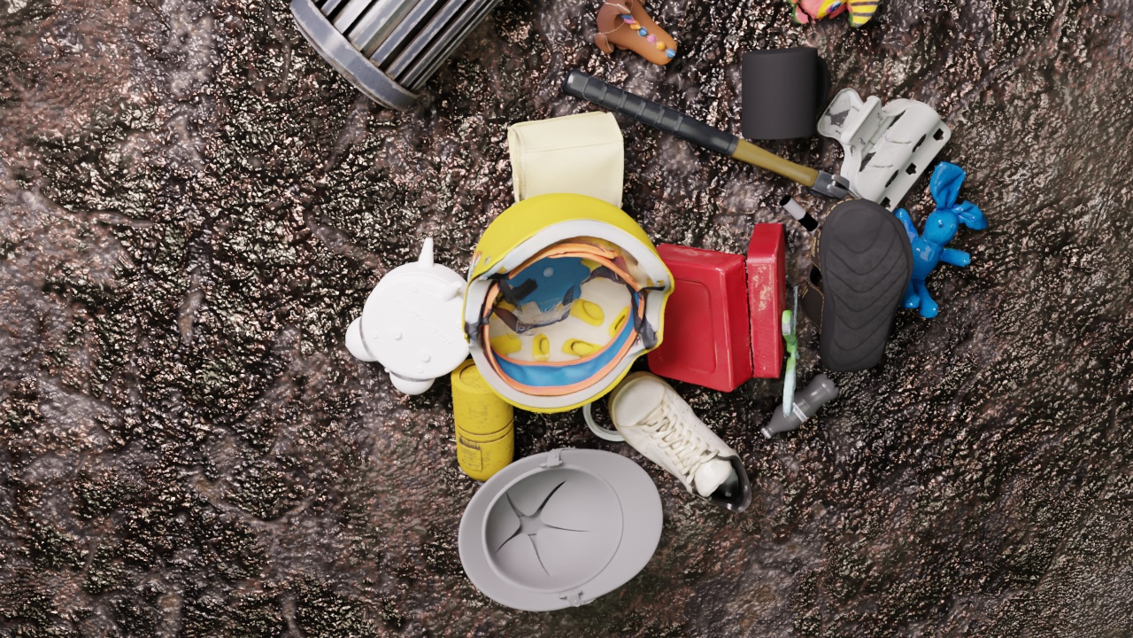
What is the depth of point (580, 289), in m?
0.78
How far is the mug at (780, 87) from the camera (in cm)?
88.3
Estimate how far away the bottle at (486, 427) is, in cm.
96.3
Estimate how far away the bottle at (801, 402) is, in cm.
104.0
